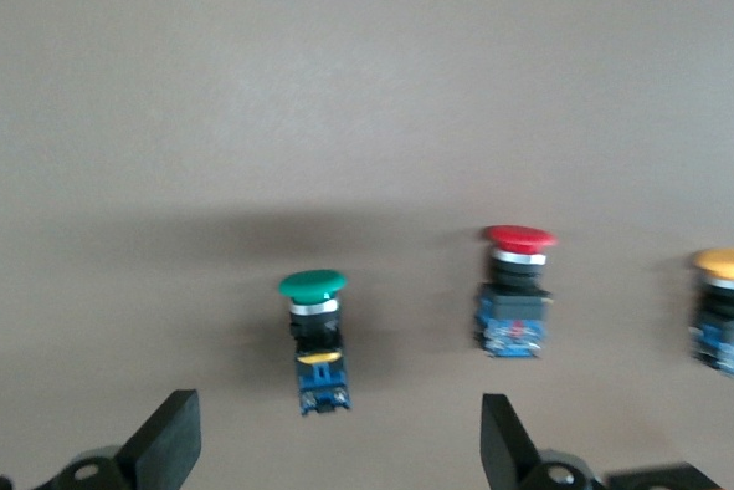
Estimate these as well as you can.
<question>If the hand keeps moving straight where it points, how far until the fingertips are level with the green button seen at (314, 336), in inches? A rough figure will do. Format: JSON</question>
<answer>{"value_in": 4}</answer>
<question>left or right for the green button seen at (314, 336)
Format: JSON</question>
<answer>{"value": "left"}</answer>
